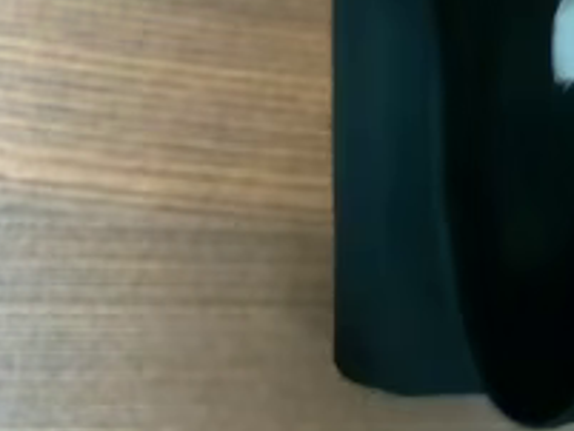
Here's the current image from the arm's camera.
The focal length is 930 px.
distance camera pixel (x=201, y=129)
A rough figure will do. Answer: It's roughly 220 millimeters from the lens.
i need the depth for pixel (x=112, y=332)
A rough figure will do. Answer: 229 millimeters from the camera.
What is the direct line distance between pixel (x=189, y=383) and pixel (x=555, y=12)? A rough figure will do. Answer: It comes to 127 millimeters.
I want to know how far pixel (x=321, y=306) is from the camera. A rough figure will do. Answer: Pixel (x=321, y=306) sits about 235 millimeters away.
